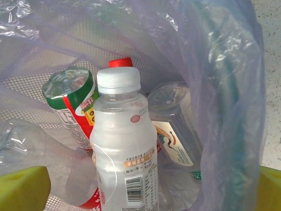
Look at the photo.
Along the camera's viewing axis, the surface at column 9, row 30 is 20.9 cm out.
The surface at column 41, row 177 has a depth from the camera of 8.8 cm.
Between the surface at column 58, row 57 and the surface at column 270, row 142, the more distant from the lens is the surface at column 270, row 142.
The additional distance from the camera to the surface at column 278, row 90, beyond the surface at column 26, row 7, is 11.7 cm.
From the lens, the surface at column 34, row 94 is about 26.0 cm away.
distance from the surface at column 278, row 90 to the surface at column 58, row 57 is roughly 31.4 cm
